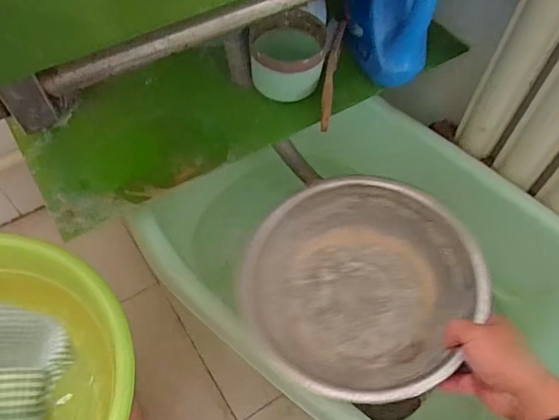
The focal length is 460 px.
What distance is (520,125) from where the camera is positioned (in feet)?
2.319

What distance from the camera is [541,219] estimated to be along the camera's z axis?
26.94 inches

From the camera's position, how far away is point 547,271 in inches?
26.39

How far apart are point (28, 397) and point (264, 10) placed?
315 millimetres

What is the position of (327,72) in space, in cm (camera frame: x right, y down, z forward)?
(6.7, -19.2, 65.6)

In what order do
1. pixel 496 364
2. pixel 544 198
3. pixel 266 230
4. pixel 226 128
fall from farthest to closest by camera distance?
pixel 544 198 → pixel 226 128 → pixel 266 230 → pixel 496 364

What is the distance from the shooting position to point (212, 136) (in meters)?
0.626

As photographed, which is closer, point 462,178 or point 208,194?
point 462,178

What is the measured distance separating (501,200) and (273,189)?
0.404 meters

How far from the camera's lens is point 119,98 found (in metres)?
0.661

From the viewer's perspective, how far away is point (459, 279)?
52.0 centimetres

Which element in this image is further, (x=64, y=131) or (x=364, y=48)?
(x=364, y=48)

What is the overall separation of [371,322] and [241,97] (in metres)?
0.365

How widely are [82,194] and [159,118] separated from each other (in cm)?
15.5

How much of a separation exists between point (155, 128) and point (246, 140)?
0.419 feet

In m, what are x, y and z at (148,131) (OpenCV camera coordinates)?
(-0.180, -0.107, 0.627)

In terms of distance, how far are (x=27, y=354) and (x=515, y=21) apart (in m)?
0.697

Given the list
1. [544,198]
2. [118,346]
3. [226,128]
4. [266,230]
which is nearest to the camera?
[118,346]

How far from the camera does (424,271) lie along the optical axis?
55.6 centimetres

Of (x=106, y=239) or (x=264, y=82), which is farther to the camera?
(x=106, y=239)

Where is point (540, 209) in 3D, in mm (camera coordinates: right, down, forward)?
(383, -1, 692)

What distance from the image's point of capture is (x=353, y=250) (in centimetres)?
62.5

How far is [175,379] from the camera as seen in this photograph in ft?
2.506
